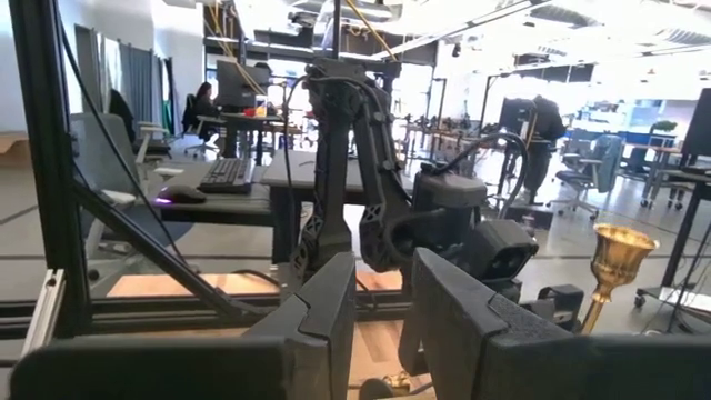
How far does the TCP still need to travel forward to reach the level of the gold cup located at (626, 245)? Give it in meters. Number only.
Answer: 0.091
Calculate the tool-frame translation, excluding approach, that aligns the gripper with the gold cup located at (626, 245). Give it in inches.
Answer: right by 5.9 and down by 1.6
